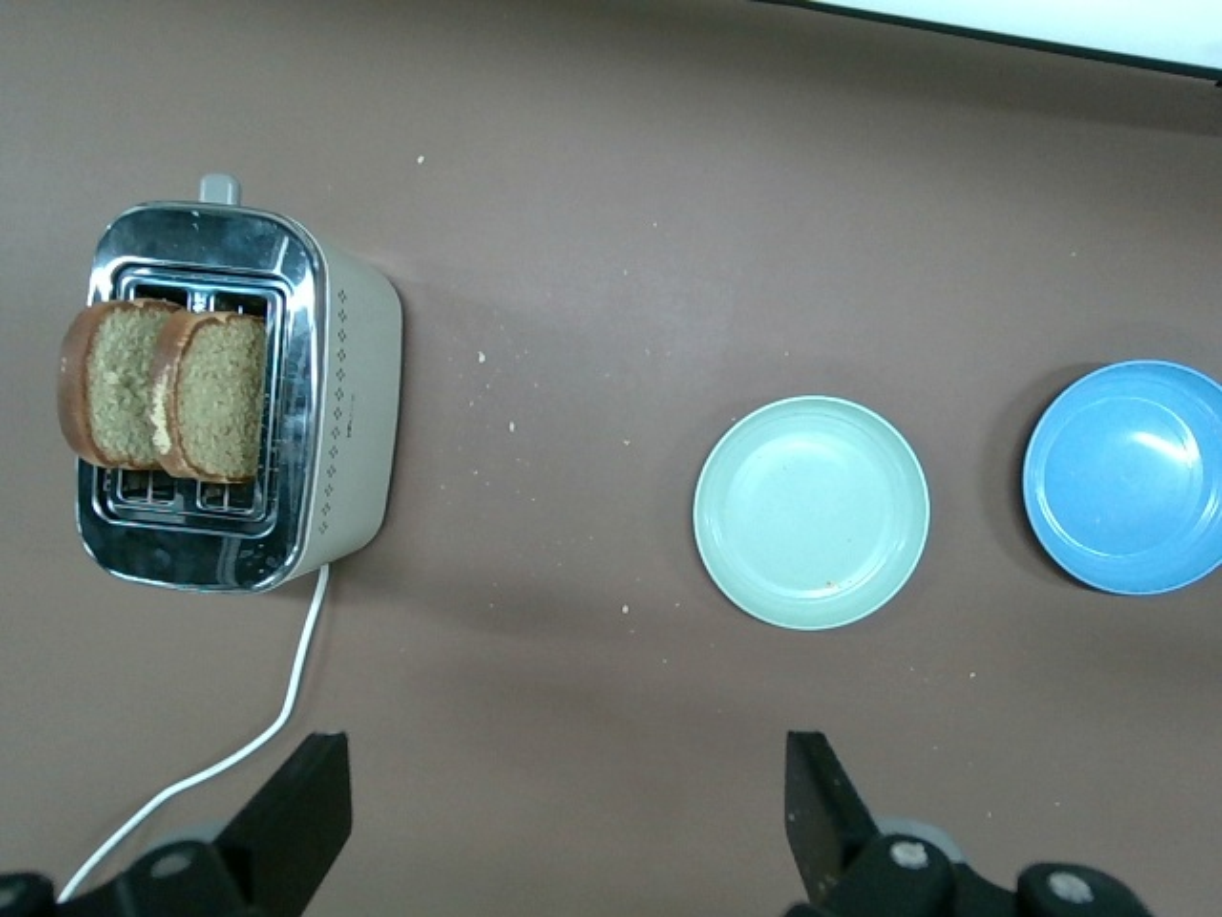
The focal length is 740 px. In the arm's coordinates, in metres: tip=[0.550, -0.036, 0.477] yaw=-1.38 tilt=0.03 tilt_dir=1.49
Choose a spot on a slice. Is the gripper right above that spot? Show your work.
Slice: pixel (107, 344)
Going straight down, the gripper lands at: (625, 493)
Offset right in the picture ≈ -0.299 m
Offset up in the picture ≈ 0.118 m
Picture right, in the arm's axes = (cos(yaw), sin(yaw)) = (cos(-1.38), sin(-1.38)) = (0.190, -0.982)
Picture up, in the arm's axes = (-sin(yaw), cos(yaw)) = (0.982, 0.190)
Move = offset right × picture right + offset up × picture up = -0.299 × (0.190, -0.982) + 0.118 × (0.982, 0.190) = (0.059, 0.316) m
Target = tip + move = (0.550, -0.036) + (0.059, 0.316) = (0.609, 0.280) m
Length of the move = √(0.059² + 0.316²) = 0.321 m
Lined up (within 0.02 m)? 0.321 ≥ 0.02, so no
